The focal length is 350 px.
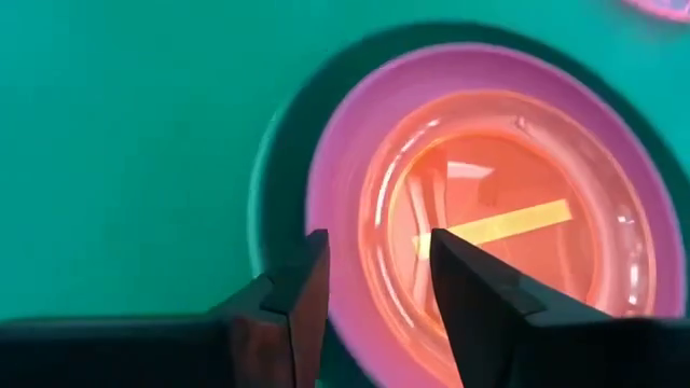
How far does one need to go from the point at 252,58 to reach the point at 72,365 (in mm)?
226

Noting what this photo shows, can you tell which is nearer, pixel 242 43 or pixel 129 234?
pixel 129 234

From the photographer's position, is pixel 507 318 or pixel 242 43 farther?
pixel 242 43

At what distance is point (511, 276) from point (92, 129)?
8.66 inches

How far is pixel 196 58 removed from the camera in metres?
0.222

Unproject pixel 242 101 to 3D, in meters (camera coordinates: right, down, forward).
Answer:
(-0.065, -0.058, 0.218)

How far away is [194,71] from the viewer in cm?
21.9

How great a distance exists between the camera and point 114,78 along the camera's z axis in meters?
0.207

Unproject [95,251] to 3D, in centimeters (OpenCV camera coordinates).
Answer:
(-12.4, 2.8, 17.2)

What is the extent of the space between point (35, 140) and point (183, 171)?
7.8cm

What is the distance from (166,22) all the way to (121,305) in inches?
7.00

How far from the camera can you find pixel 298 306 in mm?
63

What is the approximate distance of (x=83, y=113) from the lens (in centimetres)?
19.5

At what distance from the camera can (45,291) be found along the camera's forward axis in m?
0.162

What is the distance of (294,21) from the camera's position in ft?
0.817

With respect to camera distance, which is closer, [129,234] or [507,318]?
[507,318]

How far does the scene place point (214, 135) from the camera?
20.6 centimetres
